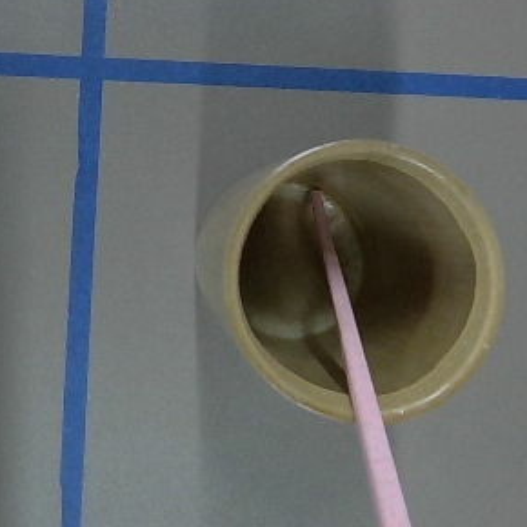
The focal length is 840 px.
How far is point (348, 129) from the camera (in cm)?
37.2
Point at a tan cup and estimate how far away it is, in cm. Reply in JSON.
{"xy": [424, 257], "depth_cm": 29.0}
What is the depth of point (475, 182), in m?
0.37
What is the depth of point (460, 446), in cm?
37.0
